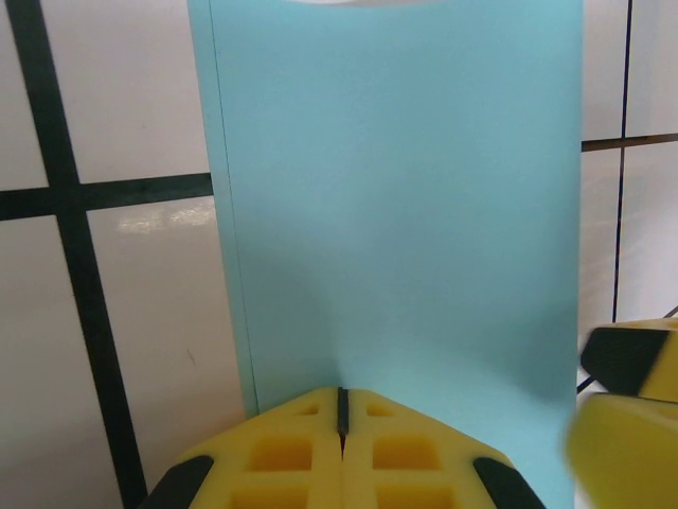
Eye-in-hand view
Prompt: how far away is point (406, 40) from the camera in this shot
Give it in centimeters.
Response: roughly 9.7 cm

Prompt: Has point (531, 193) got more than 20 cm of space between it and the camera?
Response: nope

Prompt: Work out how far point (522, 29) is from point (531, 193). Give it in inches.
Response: roughly 1.9 in

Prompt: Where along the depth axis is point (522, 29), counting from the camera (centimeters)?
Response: roughly 12.4 cm

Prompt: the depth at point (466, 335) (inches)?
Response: roughly 4.8 in

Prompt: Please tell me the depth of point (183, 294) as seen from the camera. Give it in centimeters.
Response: roughly 7.3 cm

